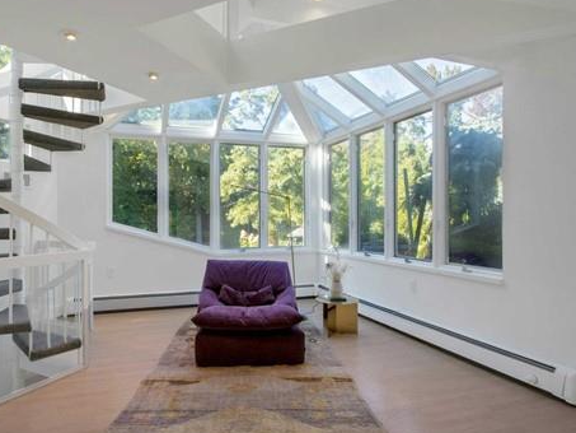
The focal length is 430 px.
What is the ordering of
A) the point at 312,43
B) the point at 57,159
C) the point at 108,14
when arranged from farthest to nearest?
the point at 57,159 → the point at 312,43 → the point at 108,14

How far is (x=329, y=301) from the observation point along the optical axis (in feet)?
15.0

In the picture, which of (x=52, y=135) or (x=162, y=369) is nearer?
(x=162, y=369)

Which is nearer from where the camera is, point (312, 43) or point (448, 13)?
point (448, 13)

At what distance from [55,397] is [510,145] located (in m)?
3.83

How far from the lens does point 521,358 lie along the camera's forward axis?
3289 millimetres

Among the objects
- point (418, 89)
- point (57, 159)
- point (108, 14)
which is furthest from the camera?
point (57, 159)

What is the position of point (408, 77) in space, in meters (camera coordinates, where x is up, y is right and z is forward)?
(1.36, 1.16, 4.27)

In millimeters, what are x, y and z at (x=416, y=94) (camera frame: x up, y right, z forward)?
(1252, 1309, 4521)

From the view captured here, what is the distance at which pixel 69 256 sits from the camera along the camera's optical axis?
342 cm

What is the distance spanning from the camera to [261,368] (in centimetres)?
339

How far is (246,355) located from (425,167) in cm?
261

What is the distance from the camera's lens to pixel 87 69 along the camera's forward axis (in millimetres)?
3209

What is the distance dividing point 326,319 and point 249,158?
9.21 ft

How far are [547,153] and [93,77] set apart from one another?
11.4ft

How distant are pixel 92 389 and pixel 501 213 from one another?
3.44 meters

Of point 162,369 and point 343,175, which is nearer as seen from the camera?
point 162,369

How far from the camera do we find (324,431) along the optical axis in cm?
239

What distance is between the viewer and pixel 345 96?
18.0 ft

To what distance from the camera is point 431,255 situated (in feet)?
14.5

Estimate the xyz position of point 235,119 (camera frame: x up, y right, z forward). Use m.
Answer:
(1.41, -0.77, 6.14)

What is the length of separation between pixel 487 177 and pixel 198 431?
9.84 ft

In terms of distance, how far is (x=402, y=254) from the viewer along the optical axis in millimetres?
4939
